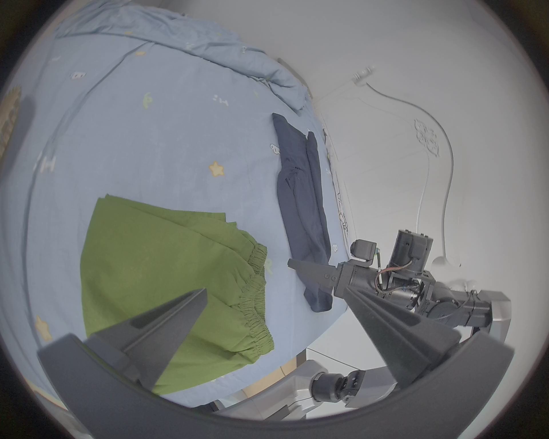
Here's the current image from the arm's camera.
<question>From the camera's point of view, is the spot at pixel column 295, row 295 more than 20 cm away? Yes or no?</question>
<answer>Yes</answer>
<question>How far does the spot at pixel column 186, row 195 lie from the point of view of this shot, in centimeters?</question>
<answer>23.3 cm</answer>
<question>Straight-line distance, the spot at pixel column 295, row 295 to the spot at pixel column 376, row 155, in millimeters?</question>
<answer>771 mm</answer>
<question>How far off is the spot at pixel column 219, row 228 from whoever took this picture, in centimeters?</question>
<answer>22.3 cm</answer>
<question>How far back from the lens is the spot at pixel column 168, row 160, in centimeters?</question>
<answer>21.9 cm</answer>
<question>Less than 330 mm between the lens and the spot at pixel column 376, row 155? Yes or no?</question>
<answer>No</answer>
